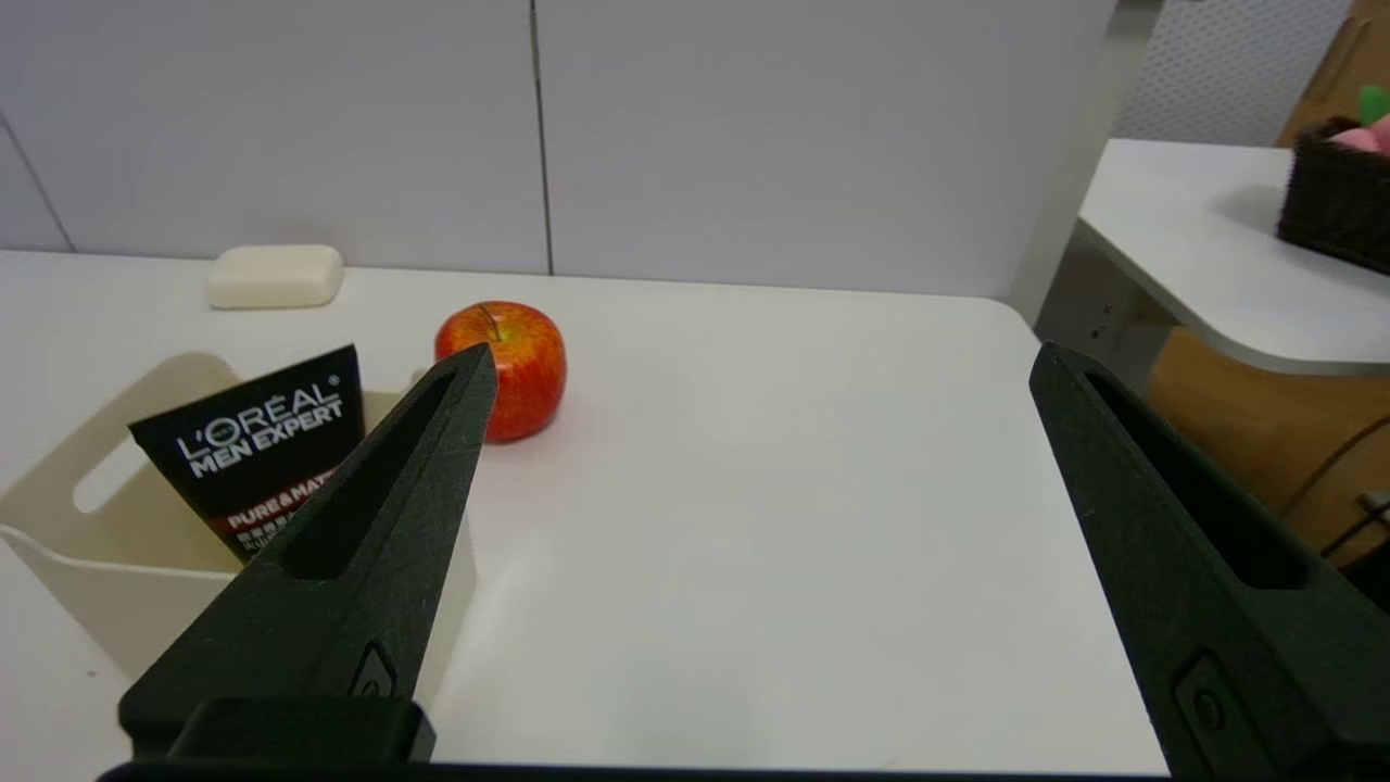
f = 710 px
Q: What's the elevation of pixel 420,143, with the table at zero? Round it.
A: It's 10 cm up.
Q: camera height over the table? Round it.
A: The camera is at 29 cm.
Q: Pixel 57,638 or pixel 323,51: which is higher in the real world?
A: It's pixel 323,51.
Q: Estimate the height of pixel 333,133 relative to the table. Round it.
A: It's 11 cm up.
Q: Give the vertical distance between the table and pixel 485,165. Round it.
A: Its height is 9 cm.
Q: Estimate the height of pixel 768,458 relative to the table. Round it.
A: Its height is 0 cm.
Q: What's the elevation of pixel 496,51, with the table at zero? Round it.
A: It's 17 cm up.
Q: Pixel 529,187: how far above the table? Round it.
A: Its height is 7 cm.
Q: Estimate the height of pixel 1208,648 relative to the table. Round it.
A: Its height is 23 cm.
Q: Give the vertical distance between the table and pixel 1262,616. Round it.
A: It's 24 cm up.
